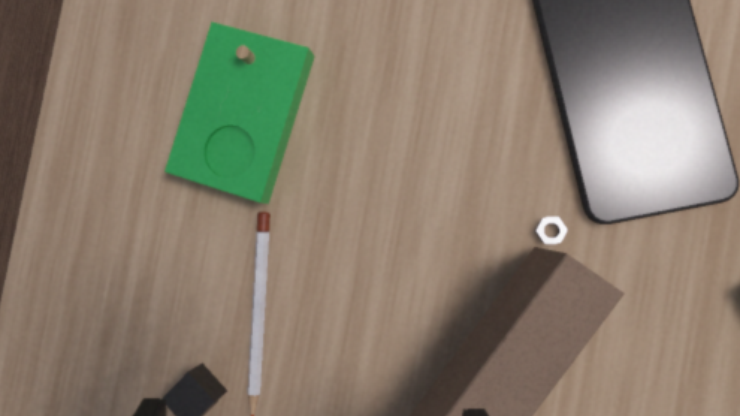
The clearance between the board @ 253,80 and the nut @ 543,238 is 143 millimetres.
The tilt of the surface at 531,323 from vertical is 90 degrees.
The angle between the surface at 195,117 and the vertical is 90 degrees.
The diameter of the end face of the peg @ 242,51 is 7 millimetres.
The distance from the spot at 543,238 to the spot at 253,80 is 176 millimetres.
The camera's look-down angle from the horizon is 84 degrees.
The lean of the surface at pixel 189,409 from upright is 90 degrees.
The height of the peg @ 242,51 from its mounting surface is 12 millimetres.
